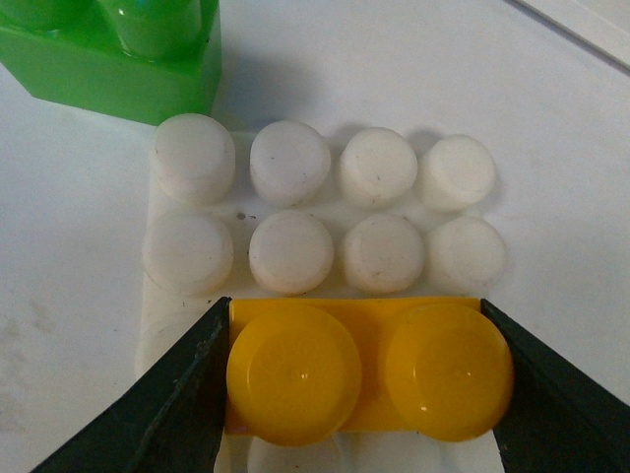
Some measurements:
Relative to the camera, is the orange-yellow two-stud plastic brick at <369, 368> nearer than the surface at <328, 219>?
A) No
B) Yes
B) Yes
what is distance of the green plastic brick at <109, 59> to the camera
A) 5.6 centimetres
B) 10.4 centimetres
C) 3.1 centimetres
B) 10.4 centimetres
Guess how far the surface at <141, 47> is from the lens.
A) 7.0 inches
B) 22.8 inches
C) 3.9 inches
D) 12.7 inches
C) 3.9 inches
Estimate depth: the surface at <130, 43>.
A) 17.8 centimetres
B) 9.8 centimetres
B) 9.8 centimetres
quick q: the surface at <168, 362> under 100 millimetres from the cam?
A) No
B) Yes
B) Yes
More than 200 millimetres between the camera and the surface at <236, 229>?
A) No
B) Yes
A) No
